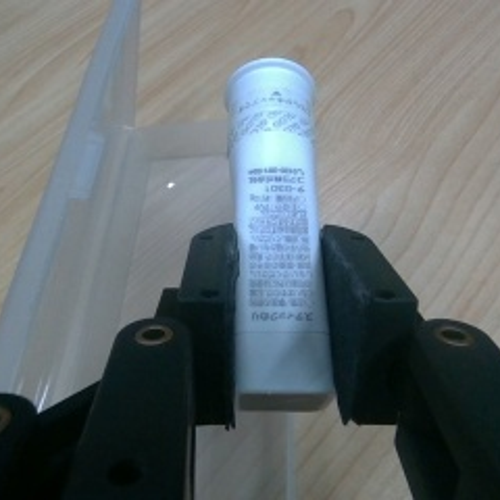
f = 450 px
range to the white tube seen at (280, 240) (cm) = 9.9
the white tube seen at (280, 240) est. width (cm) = 1.8
